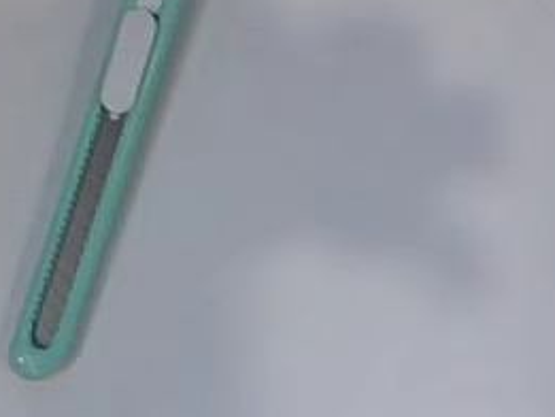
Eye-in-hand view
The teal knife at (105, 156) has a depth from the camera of 11.3 inches.
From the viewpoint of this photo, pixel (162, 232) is 11.6 inches away.
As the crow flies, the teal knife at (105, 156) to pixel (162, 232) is 1.0 inches.
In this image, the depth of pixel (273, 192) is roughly 11.5 inches.
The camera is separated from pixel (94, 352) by 11.6 inches.
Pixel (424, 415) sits 11.3 inches from the camera.
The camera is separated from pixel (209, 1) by 11.6 inches.
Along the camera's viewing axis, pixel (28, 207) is 11.7 inches out.
